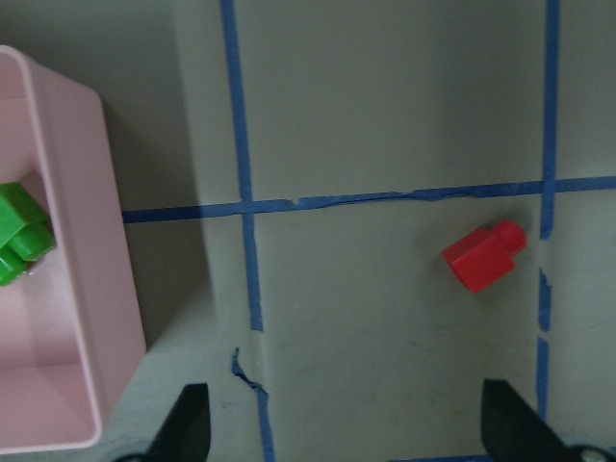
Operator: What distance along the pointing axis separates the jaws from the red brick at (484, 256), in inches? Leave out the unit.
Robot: 6.7
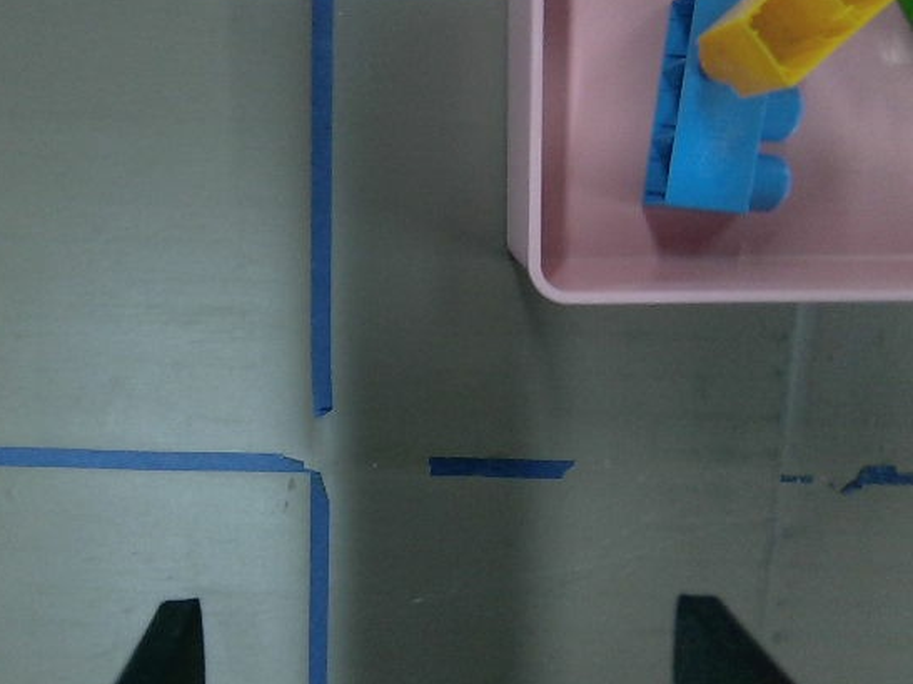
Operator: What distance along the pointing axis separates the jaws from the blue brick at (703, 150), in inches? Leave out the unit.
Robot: 7.7
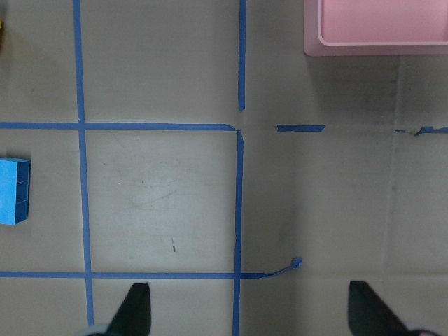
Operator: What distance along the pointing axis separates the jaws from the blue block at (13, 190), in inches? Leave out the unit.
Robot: 12.2
